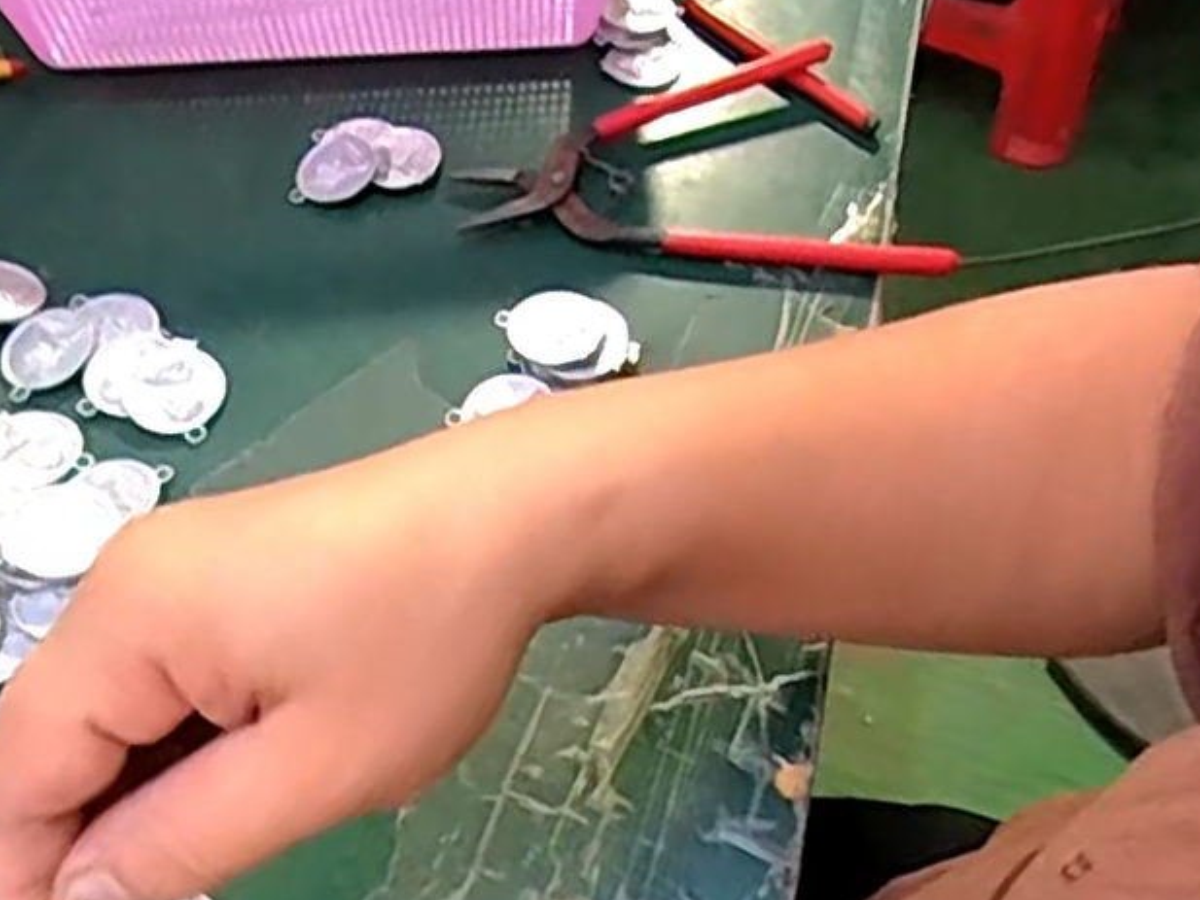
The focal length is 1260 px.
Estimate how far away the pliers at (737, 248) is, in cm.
44.8
